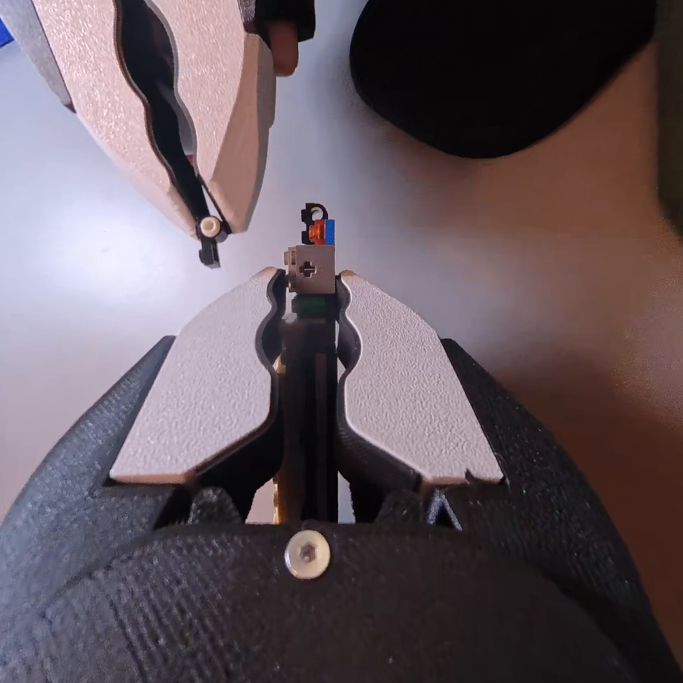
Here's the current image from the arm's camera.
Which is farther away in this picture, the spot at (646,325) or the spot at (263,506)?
It would be the spot at (263,506).
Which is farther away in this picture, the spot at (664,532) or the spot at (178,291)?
It would be the spot at (178,291).
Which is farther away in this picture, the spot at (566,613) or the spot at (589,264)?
It would be the spot at (589,264).
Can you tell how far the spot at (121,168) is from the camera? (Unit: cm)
Maybe 10.9 cm.
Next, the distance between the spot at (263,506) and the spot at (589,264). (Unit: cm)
Around 20.0 cm, point to point.
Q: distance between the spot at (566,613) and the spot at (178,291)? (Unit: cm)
It comes to 23.0 cm.
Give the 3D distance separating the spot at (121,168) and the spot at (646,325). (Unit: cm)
Around 21.5 cm, point to point.
